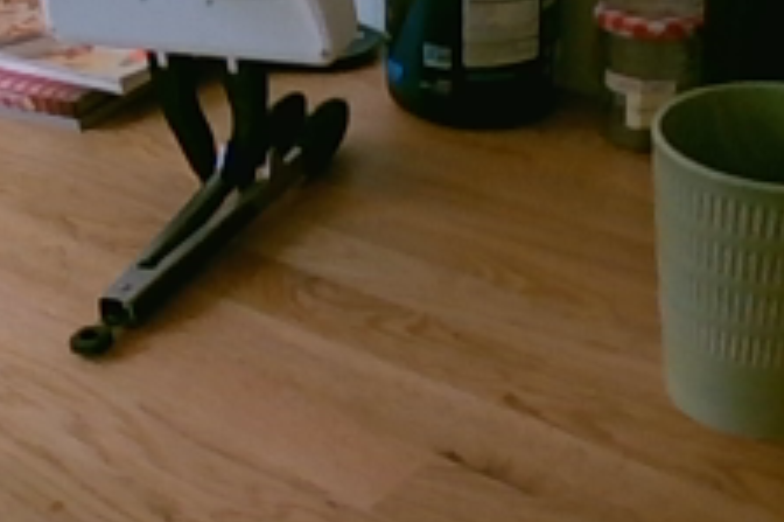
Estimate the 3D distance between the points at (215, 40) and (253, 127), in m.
0.062
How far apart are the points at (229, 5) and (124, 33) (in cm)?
8.0
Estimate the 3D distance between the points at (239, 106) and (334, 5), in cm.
9.9
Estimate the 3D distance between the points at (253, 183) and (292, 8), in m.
0.134
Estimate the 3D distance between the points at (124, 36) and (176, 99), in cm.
4.9
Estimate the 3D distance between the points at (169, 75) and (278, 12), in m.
0.100
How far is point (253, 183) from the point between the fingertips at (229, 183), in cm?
2.6
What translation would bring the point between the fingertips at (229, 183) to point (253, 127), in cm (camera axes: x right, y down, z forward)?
2.3, -3.0, -4.2
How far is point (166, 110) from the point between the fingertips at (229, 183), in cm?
6.2
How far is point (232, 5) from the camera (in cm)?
79.4
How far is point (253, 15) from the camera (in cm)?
79.3
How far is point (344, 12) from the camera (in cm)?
79.3
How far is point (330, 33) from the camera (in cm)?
78.1
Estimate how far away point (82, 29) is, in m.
0.843
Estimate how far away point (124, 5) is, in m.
0.822
